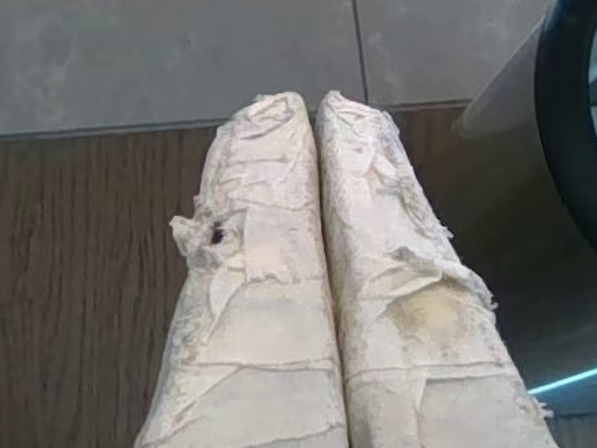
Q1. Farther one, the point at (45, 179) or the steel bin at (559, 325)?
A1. the point at (45, 179)

